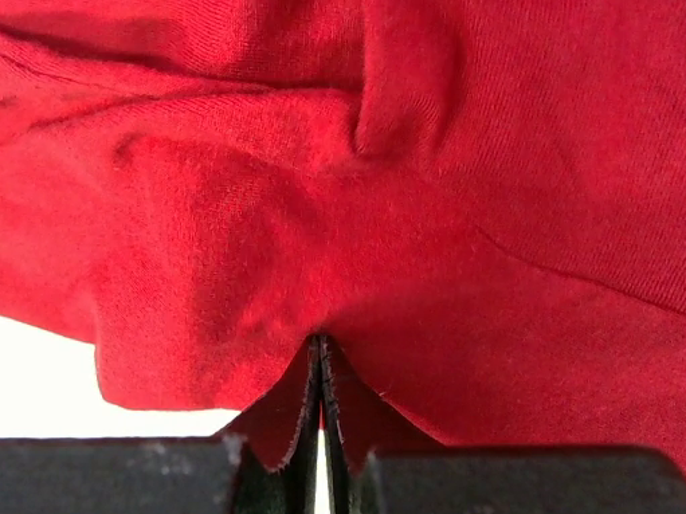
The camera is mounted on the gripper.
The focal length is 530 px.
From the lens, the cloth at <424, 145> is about 10.7 centimetres away.
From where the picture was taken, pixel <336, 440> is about 8.0 centimetres away.
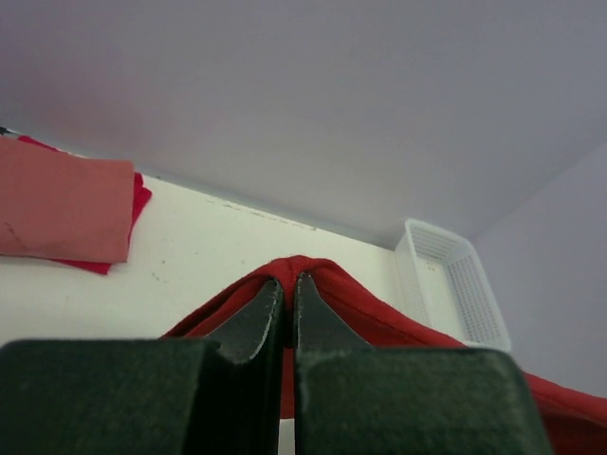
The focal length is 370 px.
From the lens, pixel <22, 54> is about 60.7 centimetres away.
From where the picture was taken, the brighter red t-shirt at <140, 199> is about 74.2 centimetres away.
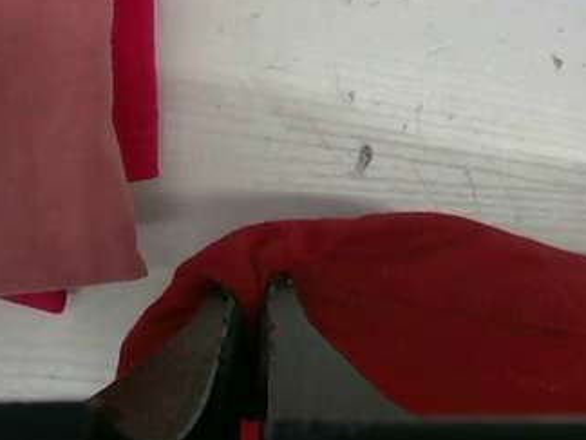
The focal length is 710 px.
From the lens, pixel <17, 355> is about 21.8 centimetres away.
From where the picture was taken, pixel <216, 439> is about 7.0 centimetres away.
